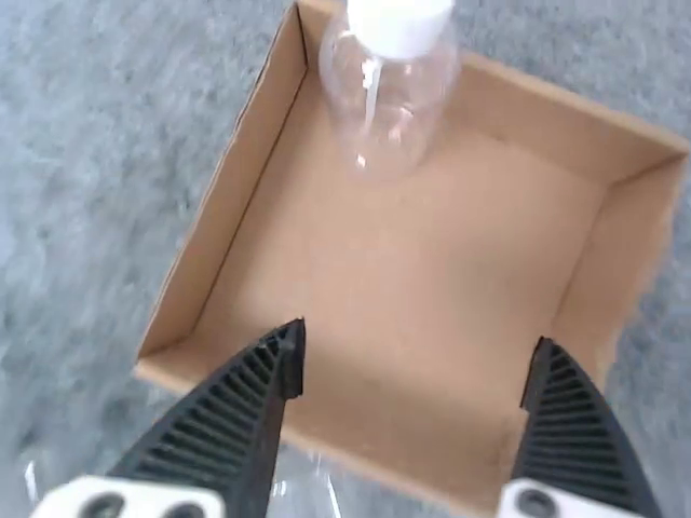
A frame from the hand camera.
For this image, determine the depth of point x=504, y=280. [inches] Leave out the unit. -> 8.8
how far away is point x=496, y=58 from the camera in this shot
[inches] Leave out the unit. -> 9.3
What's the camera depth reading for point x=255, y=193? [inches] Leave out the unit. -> 9.1
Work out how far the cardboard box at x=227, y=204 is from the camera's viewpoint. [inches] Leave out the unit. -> 8.3
